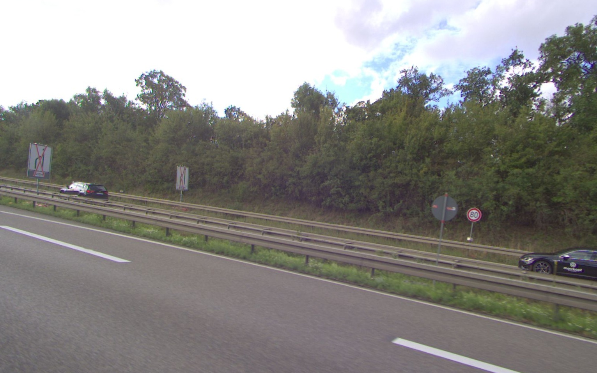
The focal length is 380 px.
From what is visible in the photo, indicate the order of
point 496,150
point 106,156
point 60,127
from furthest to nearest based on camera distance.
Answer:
point 60,127
point 106,156
point 496,150

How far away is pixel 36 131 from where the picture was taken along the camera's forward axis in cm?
5520

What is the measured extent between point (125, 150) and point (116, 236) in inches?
1392

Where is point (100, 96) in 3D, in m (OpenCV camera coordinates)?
(-31.13, -13.55, 62.08)

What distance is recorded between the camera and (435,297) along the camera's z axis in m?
8.41

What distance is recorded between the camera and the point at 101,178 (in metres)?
42.6

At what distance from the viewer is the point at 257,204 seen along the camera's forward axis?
106ft

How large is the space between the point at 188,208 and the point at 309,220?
13298 mm

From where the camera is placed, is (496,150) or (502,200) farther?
(496,150)

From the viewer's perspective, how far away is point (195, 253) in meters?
11.1

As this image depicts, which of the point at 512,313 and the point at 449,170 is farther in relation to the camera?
the point at 449,170

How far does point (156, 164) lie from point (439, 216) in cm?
3334

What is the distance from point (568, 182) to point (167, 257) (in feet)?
74.9

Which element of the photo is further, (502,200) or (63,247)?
(502,200)

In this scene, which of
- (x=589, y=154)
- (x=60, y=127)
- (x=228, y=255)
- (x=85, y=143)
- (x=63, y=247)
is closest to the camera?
(x=63, y=247)

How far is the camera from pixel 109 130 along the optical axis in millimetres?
46386

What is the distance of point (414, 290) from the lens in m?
8.71

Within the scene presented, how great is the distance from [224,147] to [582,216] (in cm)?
2857

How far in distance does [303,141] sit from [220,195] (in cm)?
885

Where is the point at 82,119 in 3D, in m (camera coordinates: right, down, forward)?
(-29.61, -8.74, 53.74)

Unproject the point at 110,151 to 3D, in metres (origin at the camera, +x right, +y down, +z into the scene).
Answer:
(-21.89, -3.82, 45.47)

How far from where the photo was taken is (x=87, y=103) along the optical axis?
5991cm

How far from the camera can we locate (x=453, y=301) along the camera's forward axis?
8.37m
